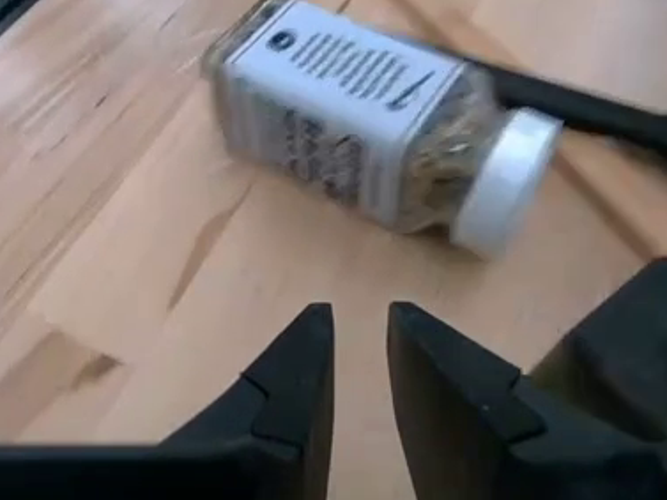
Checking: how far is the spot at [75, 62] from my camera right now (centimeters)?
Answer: approx. 23.2 cm
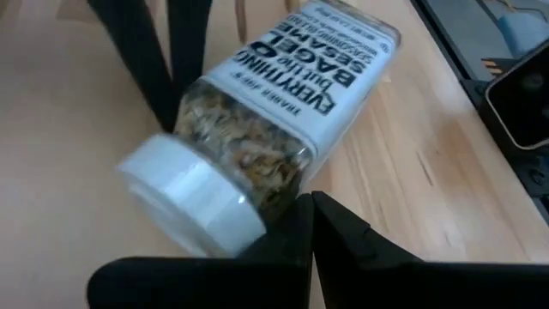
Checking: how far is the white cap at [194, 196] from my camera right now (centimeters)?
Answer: approx. 6.8 cm
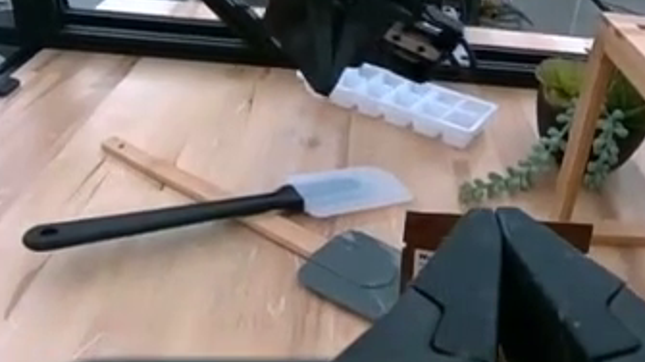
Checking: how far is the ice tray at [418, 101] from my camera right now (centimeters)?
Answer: approx. 58.8 cm
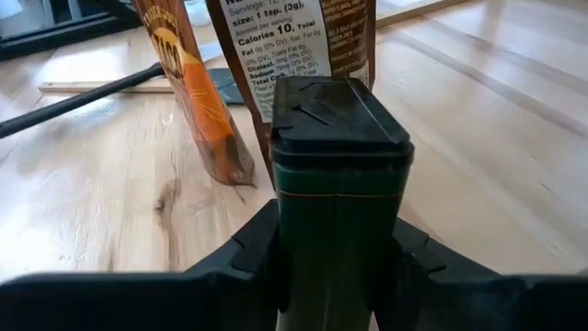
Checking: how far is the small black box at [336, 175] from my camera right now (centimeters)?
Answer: approx. 6.2 cm
